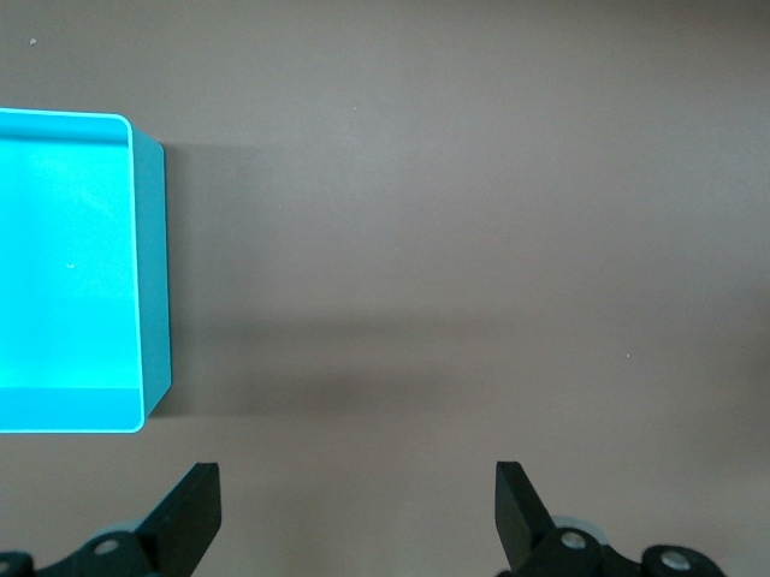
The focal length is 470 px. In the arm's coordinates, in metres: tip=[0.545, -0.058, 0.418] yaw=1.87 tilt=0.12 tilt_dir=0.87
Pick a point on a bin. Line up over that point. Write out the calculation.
Bin: pixel (150, 290)
Where the gripper would land: (357, 280)
Gap right in the image ≈ -0.226 m
Gap up in the image ≈ 0.005 m, ignoring height (the point only appears below the landing spot because of the viewpoint)
Image right, in the arm's axes = (cos(yaw), sin(yaw)) = (cos(1.87), sin(1.87)) = (-0.295, 0.956)
Image up, in the arm's axes = (-sin(yaw), cos(yaw)) = (-0.956, -0.295)
Move = gap right · image right + gap up · image up = -0.226 · (-0.295, 0.956) + 0.005 · (-0.956, -0.295) = (0.062, -0.218) m
Target = tip + move = (0.545, -0.058) + (0.062, -0.218) = (0.607, -0.276) m
Distance to move = √(0.062² + (-0.218)²) = 0.227 m
Lined up to begin with (within 0.02 m)? 0.227 ≥ 0.02, so no
